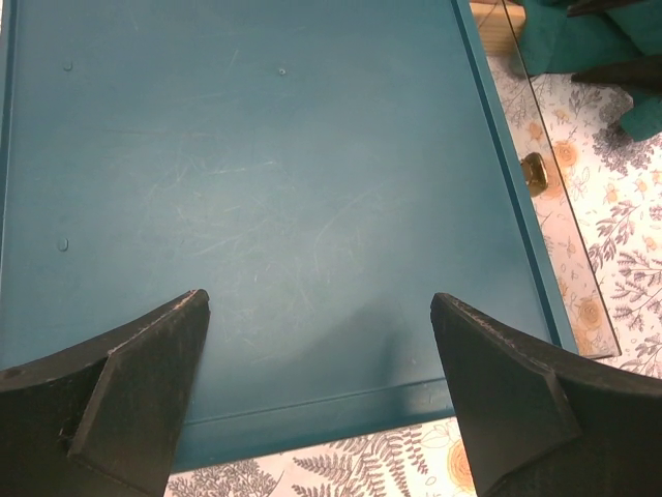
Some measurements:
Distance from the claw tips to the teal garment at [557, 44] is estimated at 45 centimeters.
